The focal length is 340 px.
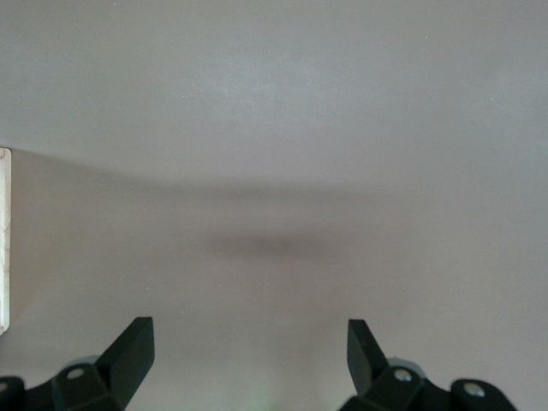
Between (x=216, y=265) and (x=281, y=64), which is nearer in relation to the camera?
(x=281, y=64)

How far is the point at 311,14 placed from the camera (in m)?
0.500

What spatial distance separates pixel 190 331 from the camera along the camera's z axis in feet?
2.029

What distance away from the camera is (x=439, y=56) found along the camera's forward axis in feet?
1.697

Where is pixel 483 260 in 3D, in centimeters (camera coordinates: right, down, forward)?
(35.6, 10.1, 59.6)

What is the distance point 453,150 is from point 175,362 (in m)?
0.618

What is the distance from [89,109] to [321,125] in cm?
35.9

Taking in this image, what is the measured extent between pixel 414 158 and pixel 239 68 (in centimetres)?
31.1

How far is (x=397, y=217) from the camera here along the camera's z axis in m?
0.572

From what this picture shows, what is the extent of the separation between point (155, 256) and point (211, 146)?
214 mm

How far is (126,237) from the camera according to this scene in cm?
57.4

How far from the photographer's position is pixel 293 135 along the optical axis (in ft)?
1.771

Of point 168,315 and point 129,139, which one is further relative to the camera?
point 168,315

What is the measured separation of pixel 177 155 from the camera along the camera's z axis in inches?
21.33

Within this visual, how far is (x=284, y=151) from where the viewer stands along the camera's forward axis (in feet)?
1.792

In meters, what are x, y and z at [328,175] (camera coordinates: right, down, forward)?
(0.080, -0.046, 0.555)

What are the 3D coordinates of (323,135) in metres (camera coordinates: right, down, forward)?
(0.070, -0.107, 0.540)

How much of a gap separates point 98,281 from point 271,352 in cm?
35.7

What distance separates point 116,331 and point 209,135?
458 millimetres

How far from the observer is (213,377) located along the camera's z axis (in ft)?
2.111

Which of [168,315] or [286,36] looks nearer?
[286,36]
